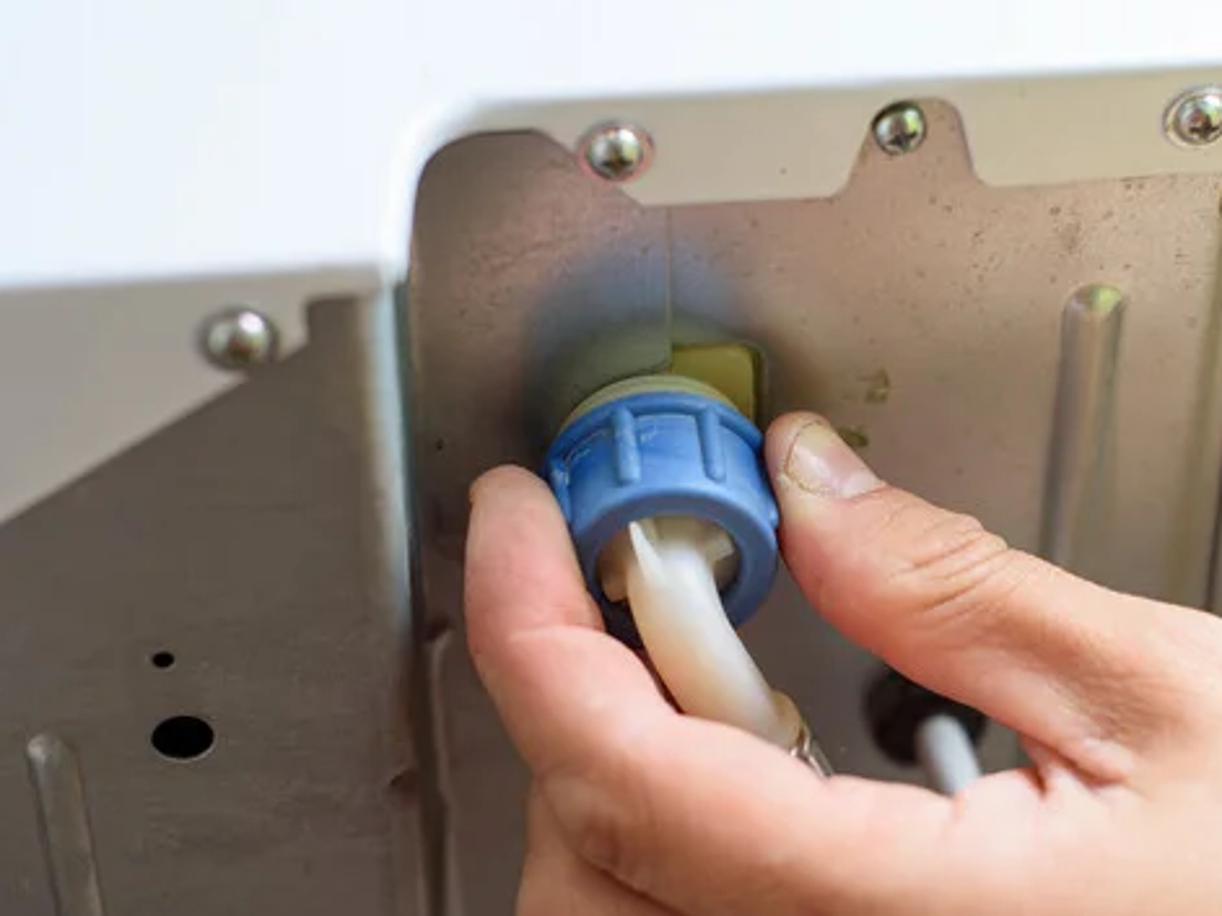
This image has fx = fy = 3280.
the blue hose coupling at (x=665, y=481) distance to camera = 16.2 in.
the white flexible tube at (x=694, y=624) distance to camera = 16.2 in.
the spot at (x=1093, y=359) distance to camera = 17.3 in.
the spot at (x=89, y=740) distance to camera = 16.7 in.
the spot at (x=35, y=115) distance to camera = 15.5 in.
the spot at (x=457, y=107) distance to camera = 15.5 in.
